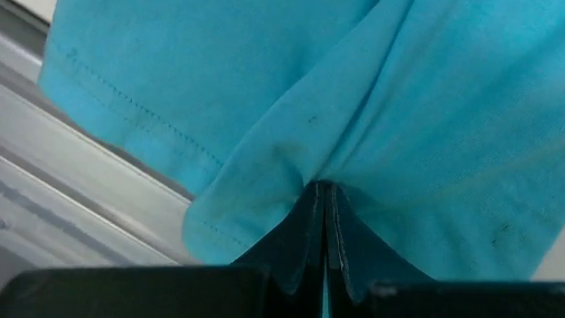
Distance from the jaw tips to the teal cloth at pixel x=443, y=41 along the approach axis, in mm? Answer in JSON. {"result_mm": 19}
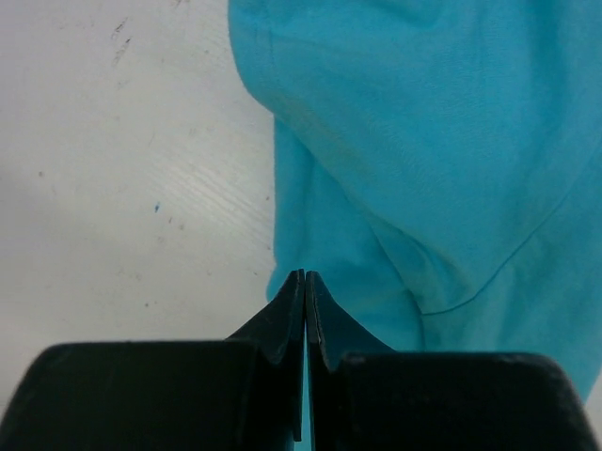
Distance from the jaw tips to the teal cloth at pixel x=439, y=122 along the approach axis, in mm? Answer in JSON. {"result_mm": 57}
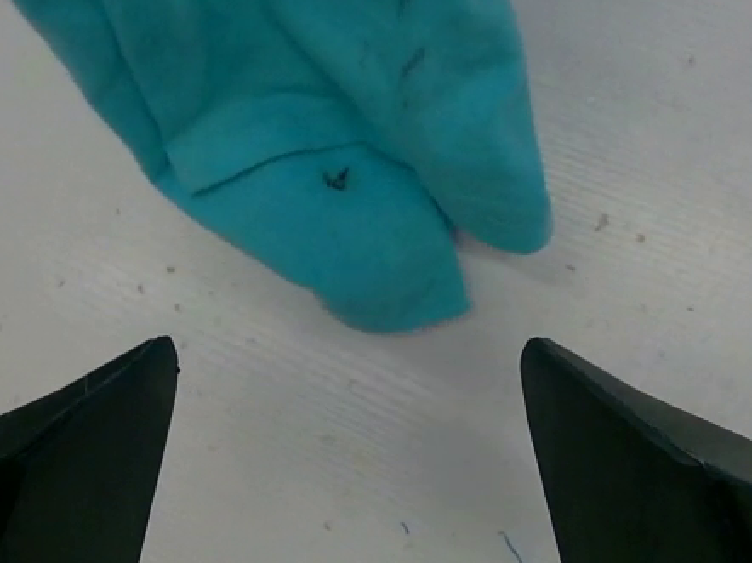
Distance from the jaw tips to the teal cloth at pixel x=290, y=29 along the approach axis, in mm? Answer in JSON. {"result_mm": 153}
